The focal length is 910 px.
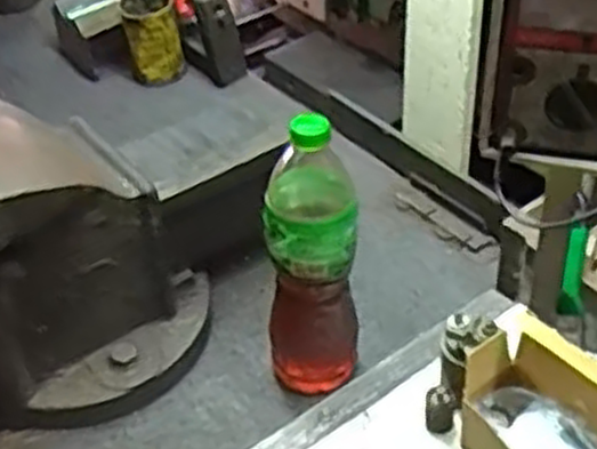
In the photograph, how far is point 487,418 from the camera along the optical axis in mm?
714

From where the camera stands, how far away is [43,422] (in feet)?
2.620

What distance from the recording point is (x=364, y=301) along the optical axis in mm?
923

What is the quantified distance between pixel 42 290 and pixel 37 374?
9.3cm

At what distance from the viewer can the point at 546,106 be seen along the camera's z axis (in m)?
0.617

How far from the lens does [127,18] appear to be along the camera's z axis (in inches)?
46.65

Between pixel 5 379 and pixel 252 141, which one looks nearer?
pixel 5 379

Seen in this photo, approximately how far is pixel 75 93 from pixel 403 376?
66.5cm

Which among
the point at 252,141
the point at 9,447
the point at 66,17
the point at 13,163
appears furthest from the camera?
the point at 66,17

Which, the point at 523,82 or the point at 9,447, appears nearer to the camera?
the point at 523,82

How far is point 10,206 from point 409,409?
14.62 inches

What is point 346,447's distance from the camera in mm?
762

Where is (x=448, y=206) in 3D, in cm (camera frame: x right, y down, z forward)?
(16.5, -2.1, 101.8)

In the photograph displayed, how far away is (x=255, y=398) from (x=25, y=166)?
1.000ft

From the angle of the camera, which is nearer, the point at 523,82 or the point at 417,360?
the point at 523,82

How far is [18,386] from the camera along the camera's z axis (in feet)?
2.543

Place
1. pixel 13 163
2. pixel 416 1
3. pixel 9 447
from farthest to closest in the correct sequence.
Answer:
pixel 416 1 → pixel 9 447 → pixel 13 163

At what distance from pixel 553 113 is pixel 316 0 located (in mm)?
1358

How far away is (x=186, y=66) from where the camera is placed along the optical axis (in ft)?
4.078

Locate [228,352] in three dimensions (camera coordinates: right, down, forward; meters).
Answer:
(-0.068, 0.123, 0.881)

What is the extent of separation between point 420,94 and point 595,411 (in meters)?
0.584

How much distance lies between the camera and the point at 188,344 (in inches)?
33.37

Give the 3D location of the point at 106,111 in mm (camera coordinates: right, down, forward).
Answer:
(-264, -155, 1227)
